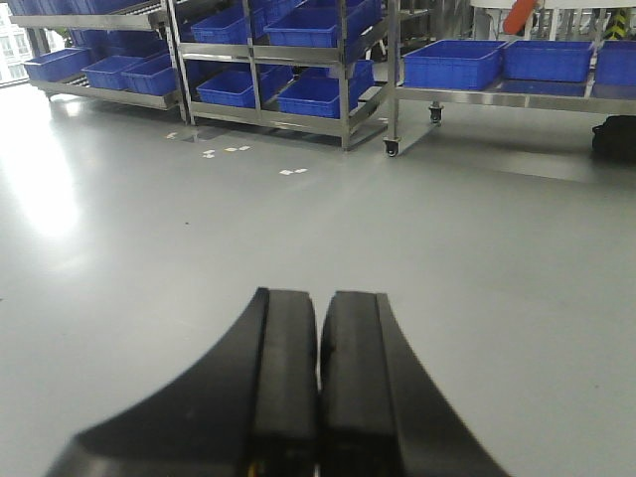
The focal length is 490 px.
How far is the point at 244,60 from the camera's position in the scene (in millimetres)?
2967

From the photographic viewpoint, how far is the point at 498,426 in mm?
1145

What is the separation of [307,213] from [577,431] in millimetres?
1304

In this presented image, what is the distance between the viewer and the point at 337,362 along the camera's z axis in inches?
3.82

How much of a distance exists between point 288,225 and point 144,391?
0.946 metres

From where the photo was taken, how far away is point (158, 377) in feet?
4.394

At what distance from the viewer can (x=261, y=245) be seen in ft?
6.305

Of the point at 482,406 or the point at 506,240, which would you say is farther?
the point at 506,240

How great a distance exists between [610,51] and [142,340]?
94.10 inches

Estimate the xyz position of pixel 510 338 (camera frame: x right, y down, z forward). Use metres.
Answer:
(0.571, 0.339, 1.395)

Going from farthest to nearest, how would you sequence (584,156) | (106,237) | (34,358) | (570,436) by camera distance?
(584,156) → (106,237) → (34,358) → (570,436)

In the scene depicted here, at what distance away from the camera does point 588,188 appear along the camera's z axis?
2202 millimetres

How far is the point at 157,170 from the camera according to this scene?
273.4cm

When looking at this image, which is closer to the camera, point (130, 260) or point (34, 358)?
point (34, 358)

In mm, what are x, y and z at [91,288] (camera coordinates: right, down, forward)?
(-755, 248, 1731)

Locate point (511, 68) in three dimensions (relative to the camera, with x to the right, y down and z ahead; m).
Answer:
(1.057, -0.779, 2.568)

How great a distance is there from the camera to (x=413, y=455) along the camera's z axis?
0.073m

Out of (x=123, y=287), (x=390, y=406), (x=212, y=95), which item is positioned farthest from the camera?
(x=212, y=95)

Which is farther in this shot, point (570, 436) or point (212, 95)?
point (212, 95)

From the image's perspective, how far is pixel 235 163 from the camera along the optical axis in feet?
9.042

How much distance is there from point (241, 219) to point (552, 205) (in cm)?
131.5

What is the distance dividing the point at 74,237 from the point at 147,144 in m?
1.204

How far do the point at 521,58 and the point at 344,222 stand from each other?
1.335m
